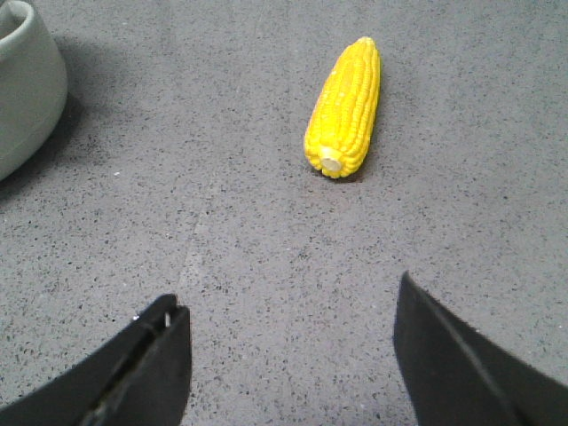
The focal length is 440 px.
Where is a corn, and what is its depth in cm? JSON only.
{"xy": [340, 128], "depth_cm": 33.7}
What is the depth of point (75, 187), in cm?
36.1
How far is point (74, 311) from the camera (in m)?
0.294
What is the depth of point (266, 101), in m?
0.428
